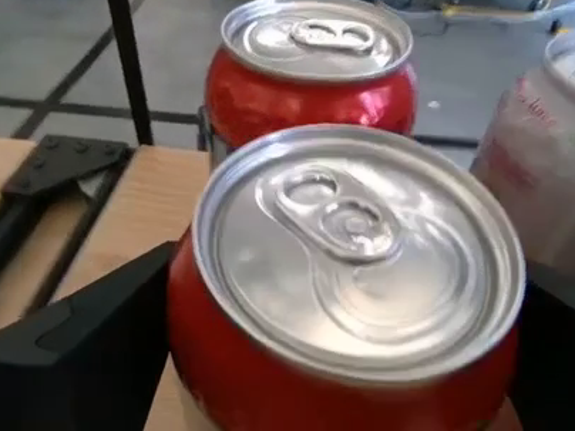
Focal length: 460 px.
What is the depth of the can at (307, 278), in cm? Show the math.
True size ≈ 6.0 cm
Edge pixels: (170, 278), (524, 278)
Size in pixels = 524 - 170 = 354 px
Depth = focal length · true size / size in pixels = 460 · 6.0 / 354 = 7.8 cm
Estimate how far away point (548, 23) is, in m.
2.661
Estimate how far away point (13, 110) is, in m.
1.812
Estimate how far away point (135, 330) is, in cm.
7.9
